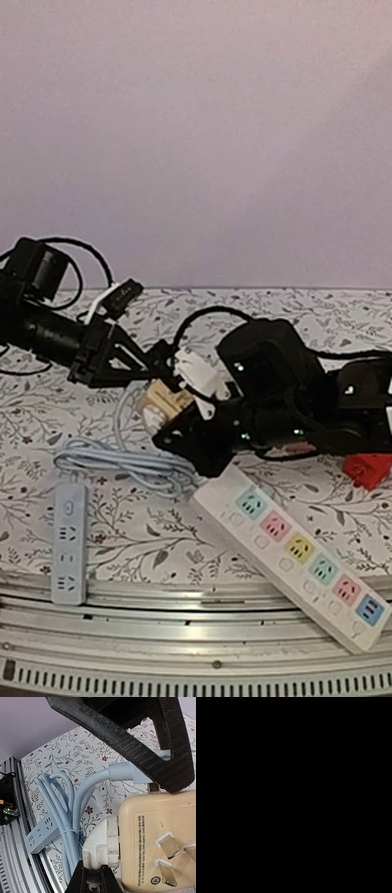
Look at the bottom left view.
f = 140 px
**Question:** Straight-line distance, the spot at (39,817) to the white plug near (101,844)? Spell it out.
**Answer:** thirty centimetres

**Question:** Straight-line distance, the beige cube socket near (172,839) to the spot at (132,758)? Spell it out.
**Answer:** five centimetres

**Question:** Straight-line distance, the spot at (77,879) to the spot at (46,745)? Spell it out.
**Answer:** fifty-two centimetres

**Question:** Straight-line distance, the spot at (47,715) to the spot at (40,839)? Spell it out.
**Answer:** forty-six centimetres

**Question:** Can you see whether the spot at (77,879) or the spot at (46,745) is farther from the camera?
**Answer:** the spot at (46,745)

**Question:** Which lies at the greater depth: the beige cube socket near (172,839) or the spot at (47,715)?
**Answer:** the spot at (47,715)

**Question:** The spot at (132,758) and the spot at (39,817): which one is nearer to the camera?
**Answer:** the spot at (132,758)

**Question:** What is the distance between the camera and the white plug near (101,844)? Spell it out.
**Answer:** eight centimetres

